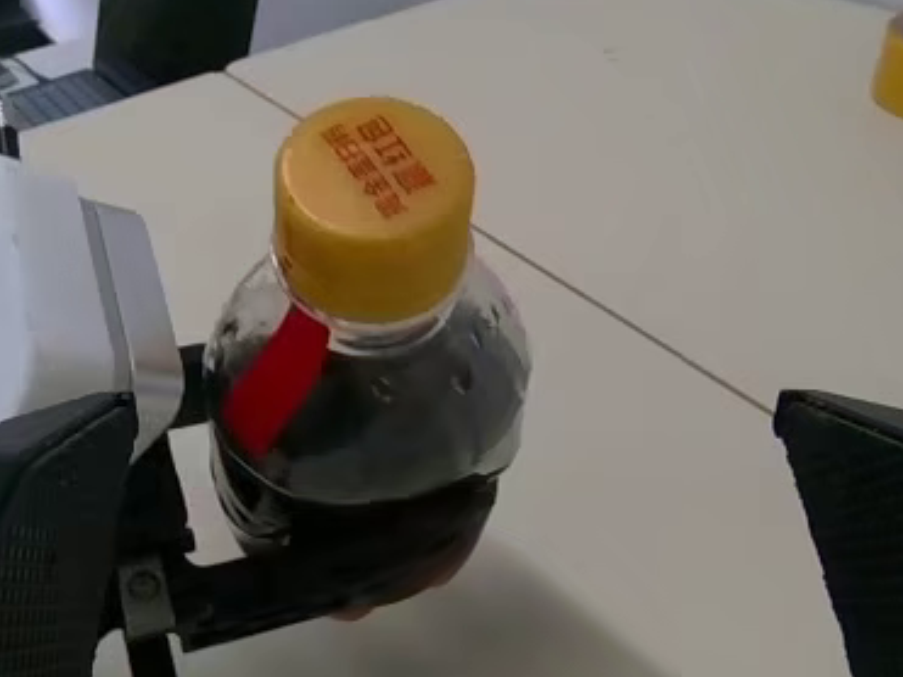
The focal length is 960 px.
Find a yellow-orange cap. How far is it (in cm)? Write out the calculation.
Pixel: (371, 200)
Edge pixels: (376, 98), (376, 327)
Span in the image = 327 - 98 = 229 px
Physical span ≈ 3.2 cm
Depth = focal length × physical span / span in the image = 960 × 3.2 / 229 = 13.4 cm
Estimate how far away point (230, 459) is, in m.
0.169
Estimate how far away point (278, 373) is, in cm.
15.0
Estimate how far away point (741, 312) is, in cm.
36.7
